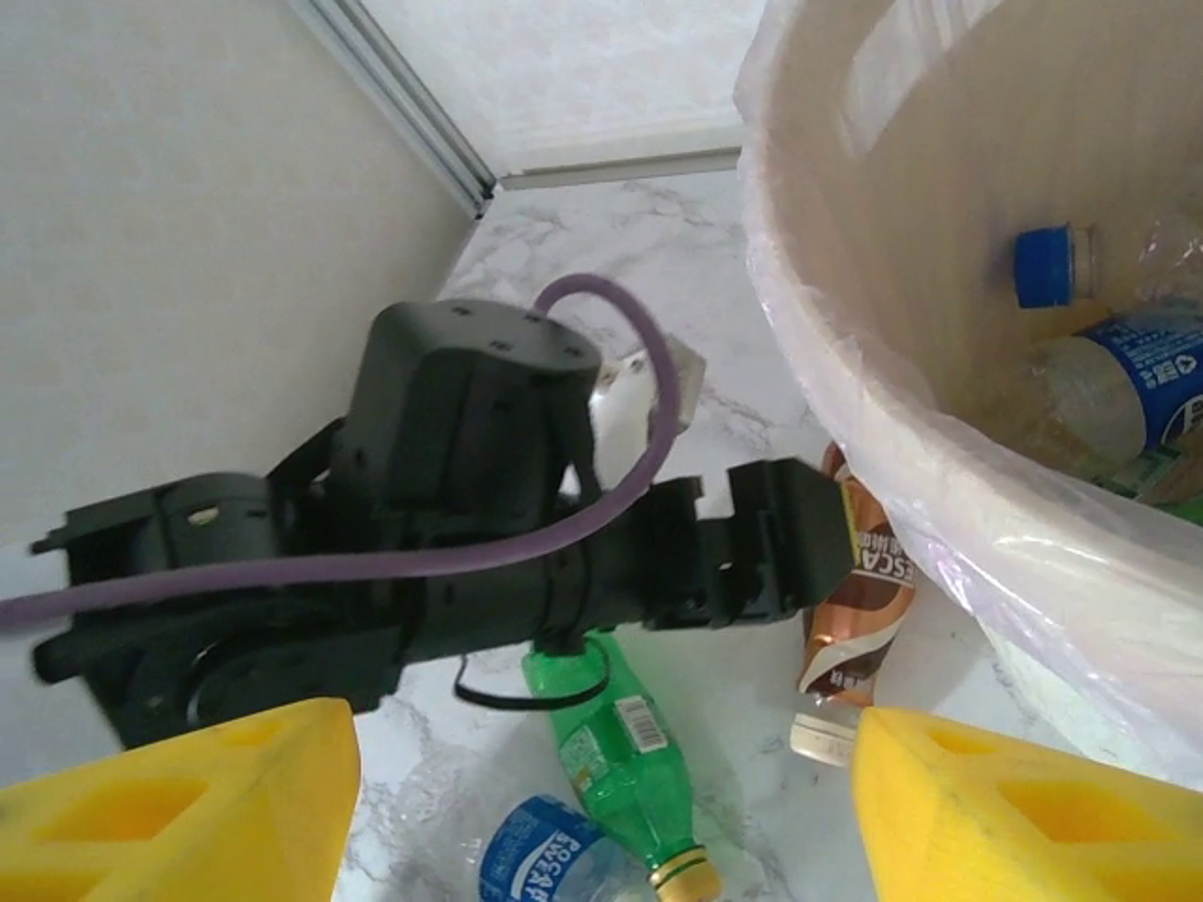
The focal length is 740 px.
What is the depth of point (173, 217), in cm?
61.7
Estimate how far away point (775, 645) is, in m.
0.415
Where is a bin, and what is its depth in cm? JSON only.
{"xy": [921, 130], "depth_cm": 23.1}
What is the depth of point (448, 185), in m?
0.836
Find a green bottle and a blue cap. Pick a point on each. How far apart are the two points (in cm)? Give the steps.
Green bottle: at (621, 756), depth ≈ 36.8 cm
Blue cap: at (1042, 248), depth ≈ 27.6 cm
Gap across the image ≈ 27.6 cm
Depth gap = 36.8 − 27.6 = 9.2 cm
Distance = √(gap across the image² + depth gap²) = √(27.6² + 9.2²) = 29.1 cm
